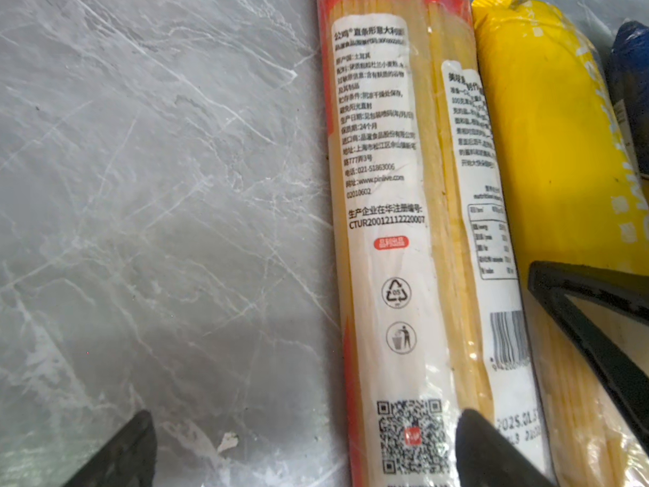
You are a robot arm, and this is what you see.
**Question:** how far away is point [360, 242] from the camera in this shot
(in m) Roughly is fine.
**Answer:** 0.14 m.

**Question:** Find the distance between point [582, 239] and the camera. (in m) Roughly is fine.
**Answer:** 0.17 m.

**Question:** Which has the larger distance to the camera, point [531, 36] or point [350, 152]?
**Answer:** Point [531, 36].

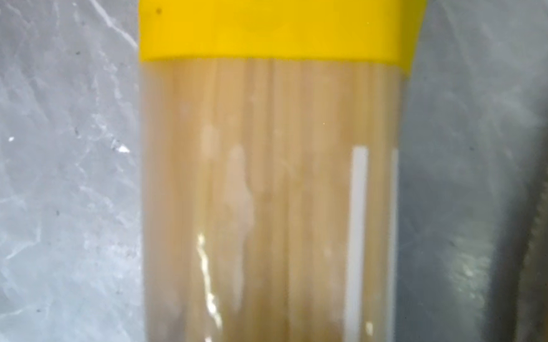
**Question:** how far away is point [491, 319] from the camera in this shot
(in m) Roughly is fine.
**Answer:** 0.11 m.

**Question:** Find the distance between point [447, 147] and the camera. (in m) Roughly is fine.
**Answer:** 0.11 m.

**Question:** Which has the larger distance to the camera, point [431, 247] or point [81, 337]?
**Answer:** Point [81, 337].

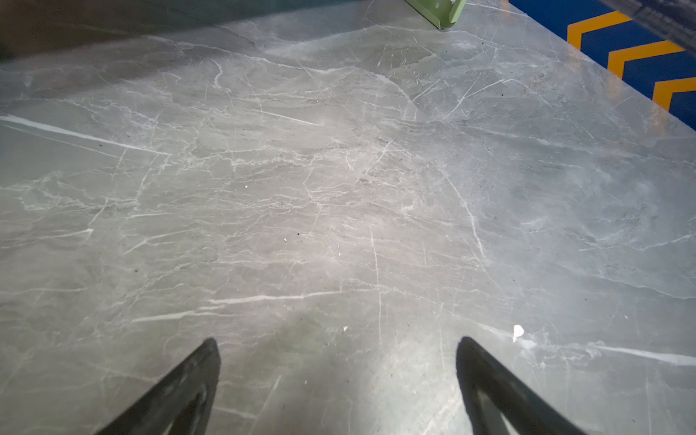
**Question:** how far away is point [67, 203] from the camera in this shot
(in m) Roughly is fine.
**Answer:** 0.16 m.

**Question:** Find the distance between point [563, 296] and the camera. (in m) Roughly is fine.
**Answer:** 0.20 m.

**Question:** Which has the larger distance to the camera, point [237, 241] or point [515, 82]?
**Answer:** Point [515, 82].

